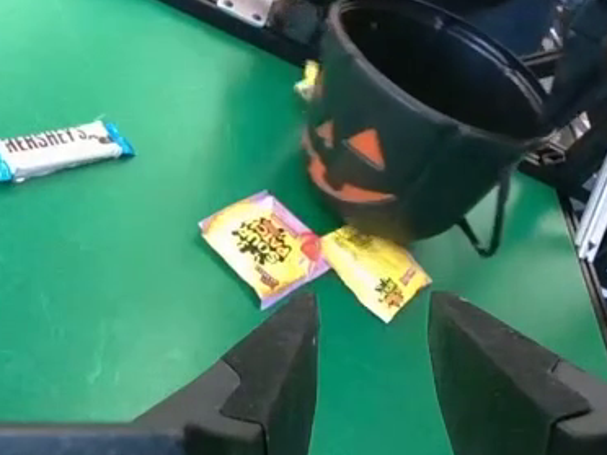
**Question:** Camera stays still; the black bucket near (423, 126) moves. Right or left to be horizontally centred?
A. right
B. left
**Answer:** B

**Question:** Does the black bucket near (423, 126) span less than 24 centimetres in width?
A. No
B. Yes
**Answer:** B

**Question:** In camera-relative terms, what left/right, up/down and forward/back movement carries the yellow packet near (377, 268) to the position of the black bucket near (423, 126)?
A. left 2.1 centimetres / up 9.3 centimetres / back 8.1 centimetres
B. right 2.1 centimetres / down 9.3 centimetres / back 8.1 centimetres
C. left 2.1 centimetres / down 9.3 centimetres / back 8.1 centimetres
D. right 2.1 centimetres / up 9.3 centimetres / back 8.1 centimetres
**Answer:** D

